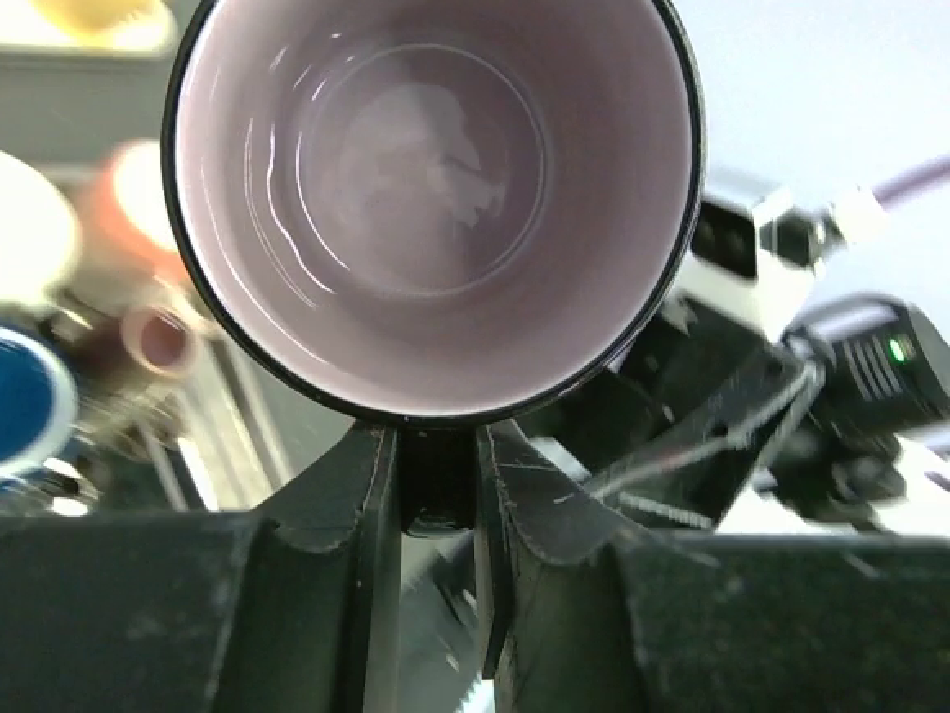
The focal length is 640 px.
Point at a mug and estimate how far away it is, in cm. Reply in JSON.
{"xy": [432, 133], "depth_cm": 13.3}
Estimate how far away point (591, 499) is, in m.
0.08
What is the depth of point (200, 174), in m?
0.10
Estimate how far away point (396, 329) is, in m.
0.13
